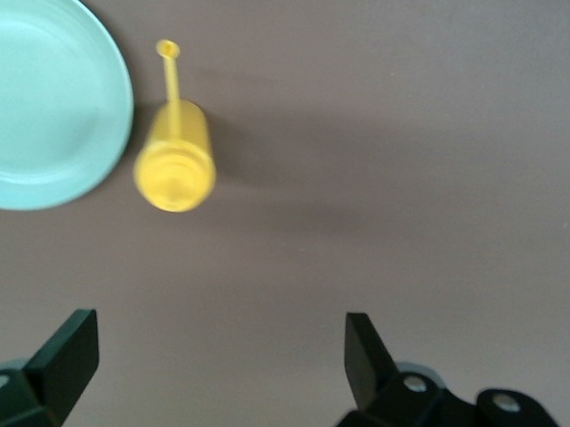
* **the yellow squeeze bottle relative to gripper:** Left by 3.5 cm, up by 5.0 cm, forward by 9.4 cm
* **gripper advance needed to reach the plate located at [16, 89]:** 21.0 cm
* **the plate offset above or below gripper aim (wrist camera):** Up by 10.4 cm
* **the plate lateral offset relative to the gripper:** Left by 19.0 cm
